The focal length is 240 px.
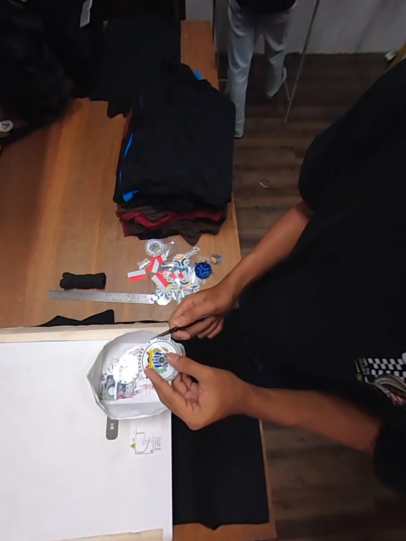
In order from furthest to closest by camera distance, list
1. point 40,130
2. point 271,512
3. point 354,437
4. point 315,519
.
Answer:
point 315,519, point 40,130, point 271,512, point 354,437

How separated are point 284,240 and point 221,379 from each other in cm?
27.3

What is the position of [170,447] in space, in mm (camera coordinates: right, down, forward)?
(-68, 365, 499)

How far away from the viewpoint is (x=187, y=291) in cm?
76.7

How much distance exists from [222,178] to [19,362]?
690mm

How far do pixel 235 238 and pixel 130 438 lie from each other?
619 mm

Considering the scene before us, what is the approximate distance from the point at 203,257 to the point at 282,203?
1263 mm

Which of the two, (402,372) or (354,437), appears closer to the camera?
(402,372)

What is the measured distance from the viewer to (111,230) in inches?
32.18

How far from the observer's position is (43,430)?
0.496m

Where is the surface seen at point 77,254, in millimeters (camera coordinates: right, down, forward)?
(-406, -51, 787)

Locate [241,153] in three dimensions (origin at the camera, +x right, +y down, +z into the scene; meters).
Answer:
(0.306, -0.937, 1.934)

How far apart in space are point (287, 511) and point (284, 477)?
0.431 feet

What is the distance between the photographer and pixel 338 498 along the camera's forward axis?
4.052ft

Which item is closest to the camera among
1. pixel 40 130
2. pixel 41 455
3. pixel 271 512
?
pixel 41 455

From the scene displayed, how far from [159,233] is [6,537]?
2.431 feet

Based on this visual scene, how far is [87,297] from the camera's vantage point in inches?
29.48

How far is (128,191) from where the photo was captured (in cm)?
68.9

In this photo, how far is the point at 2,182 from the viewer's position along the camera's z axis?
861 millimetres

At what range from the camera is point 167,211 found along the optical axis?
0.747 meters

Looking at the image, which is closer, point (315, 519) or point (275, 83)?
point (315, 519)

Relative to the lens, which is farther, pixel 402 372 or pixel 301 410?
pixel 301 410

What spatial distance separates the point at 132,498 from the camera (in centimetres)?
46.8
